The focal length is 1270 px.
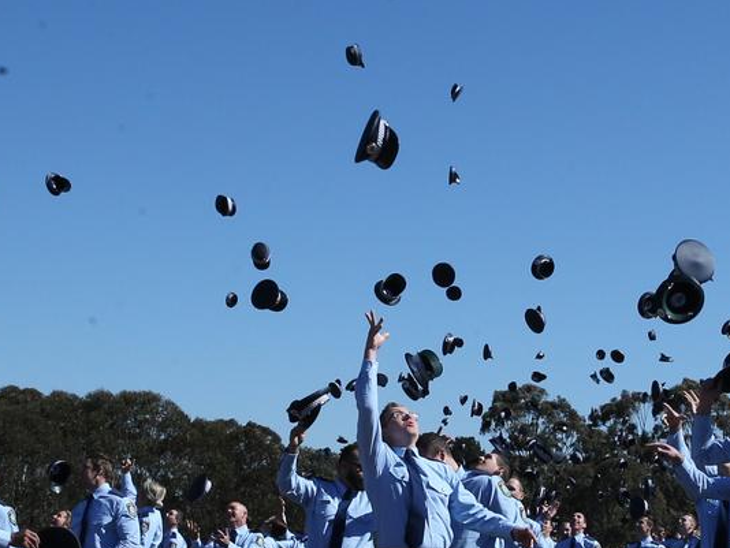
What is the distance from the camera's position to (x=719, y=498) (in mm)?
9943

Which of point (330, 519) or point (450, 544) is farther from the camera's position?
point (330, 519)

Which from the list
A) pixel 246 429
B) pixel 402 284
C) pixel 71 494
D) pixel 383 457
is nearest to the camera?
pixel 383 457

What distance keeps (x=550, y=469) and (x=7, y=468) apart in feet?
85.0

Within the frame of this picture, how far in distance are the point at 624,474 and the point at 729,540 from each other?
50448 millimetres

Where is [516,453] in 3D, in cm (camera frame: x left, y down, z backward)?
(-660, 782, -5550)

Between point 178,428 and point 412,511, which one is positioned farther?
point 178,428

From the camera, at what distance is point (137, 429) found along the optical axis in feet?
222

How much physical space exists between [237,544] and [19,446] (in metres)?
42.8

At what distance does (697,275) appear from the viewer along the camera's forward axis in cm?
1635

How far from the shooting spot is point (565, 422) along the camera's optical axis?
6551 cm

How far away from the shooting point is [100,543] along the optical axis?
13215mm

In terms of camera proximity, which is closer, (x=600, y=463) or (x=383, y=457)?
(x=383, y=457)

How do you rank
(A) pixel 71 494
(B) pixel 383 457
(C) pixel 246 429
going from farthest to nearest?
(C) pixel 246 429
(A) pixel 71 494
(B) pixel 383 457

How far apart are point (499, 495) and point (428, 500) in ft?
9.01

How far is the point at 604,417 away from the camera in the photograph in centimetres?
6674

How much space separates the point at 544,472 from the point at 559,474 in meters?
0.95

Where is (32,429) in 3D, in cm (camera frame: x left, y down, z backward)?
(1612, 755, -6112)

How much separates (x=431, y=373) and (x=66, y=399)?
174 feet

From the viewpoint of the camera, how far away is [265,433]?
66.5 meters

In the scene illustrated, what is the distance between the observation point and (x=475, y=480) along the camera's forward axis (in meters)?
11.4

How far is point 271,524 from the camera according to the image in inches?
849

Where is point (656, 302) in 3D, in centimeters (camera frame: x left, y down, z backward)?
(-392, 39, -1712)
